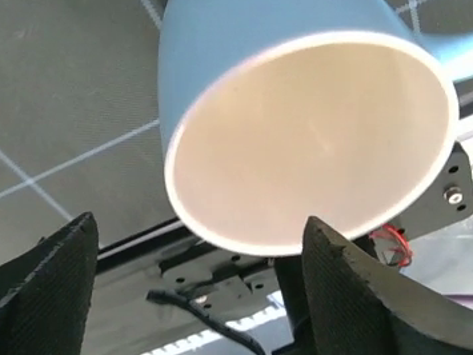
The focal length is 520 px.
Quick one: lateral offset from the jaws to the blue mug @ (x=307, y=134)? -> Right: 39 millimeters
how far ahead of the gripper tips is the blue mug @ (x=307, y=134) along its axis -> 52 millimeters
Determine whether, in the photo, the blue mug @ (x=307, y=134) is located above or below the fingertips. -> Above
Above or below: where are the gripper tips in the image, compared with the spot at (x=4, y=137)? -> Below
